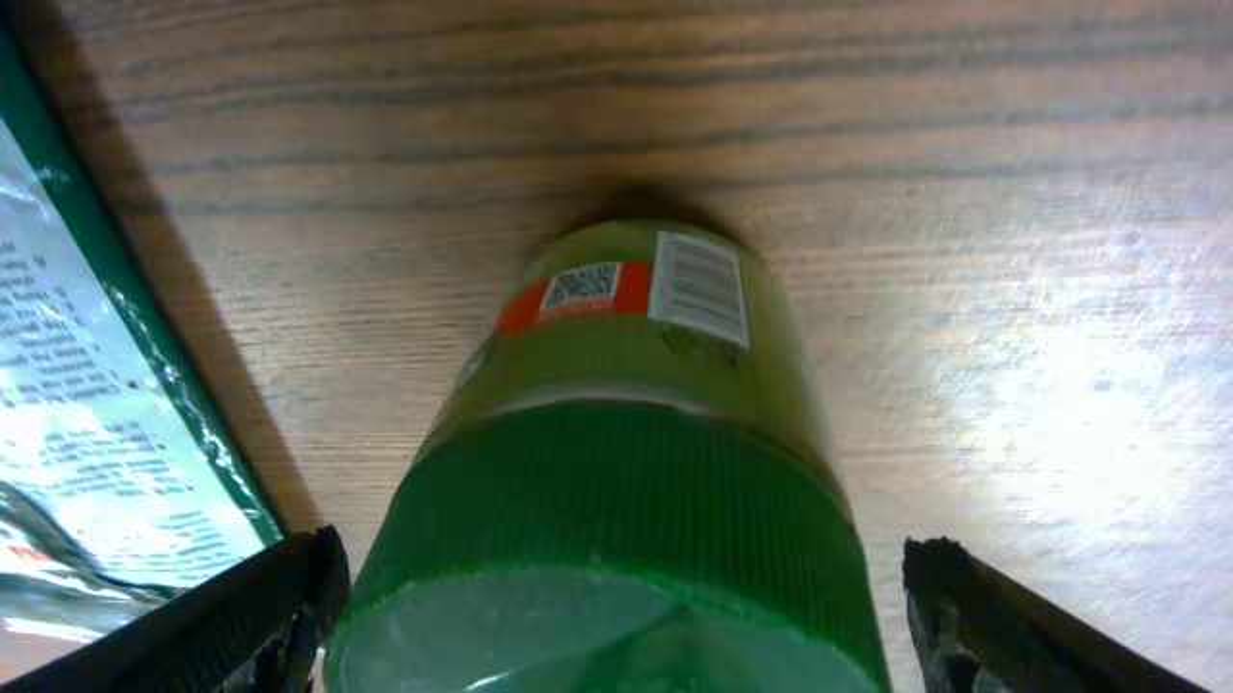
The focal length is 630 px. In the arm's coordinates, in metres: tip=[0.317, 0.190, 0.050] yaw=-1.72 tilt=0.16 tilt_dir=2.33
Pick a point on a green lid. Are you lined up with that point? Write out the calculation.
Green lid: pixel (613, 555)
Where the gripper would land: (637, 363)
Offset right in the picture ≈ 0.003 m
Offset up in the picture ≈ 0.034 m (measured in the arm's xy plane; from this camera angle, the point appears below the landing spot)
Picture right, in the arm's axes = (cos(yaw), sin(yaw)) = (cos(-1.72), sin(-1.72)) = (-0.149, -0.989)
Picture up, in the arm's axes = (-sin(yaw), cos(yaw)) = (0.989, -0.149)
Move = offset right · picture right + offset up · picture up = 0.003 · (-0.149, -0.989) + 0.034 · (0.989, -0.149) = (0.033, -0.008) m
New position = tip + move = (0.317, 0.190) + (0.033, -0.008) = (0.350, 0.182) m
Length of the move = √(0.033² + (-0.008)²) = 0.034 m
Lined up (within 0.02 m)? 0.034 ≥ 0.02, so no
